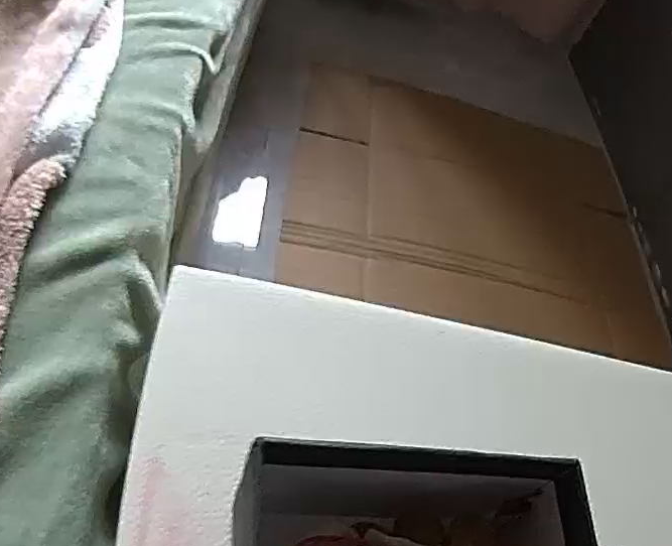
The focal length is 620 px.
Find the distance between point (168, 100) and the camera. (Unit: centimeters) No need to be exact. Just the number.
35

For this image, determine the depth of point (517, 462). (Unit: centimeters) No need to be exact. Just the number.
17

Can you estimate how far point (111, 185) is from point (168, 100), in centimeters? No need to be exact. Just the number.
9

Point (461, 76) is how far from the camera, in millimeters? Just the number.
1325

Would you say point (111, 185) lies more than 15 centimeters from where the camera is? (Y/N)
Y

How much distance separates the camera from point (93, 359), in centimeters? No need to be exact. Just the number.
23

